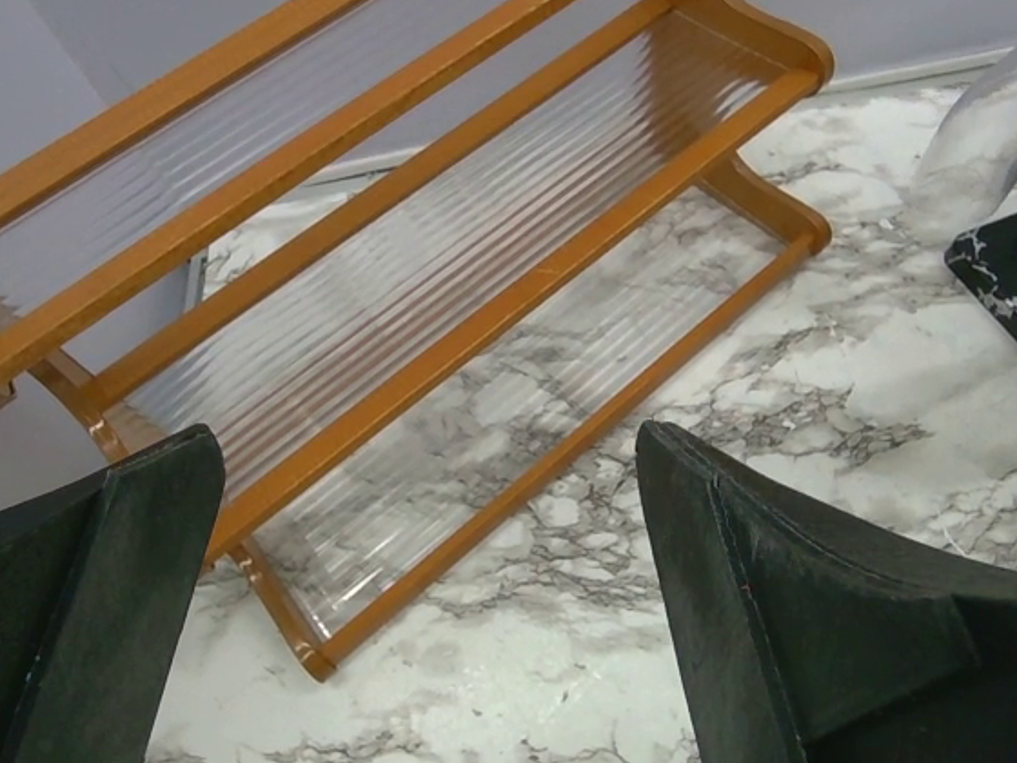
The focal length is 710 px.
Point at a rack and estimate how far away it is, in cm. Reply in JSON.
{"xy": [396, 376], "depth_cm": 38.7}
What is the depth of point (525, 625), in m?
0.463
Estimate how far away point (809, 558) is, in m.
0.078
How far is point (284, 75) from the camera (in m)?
0.345
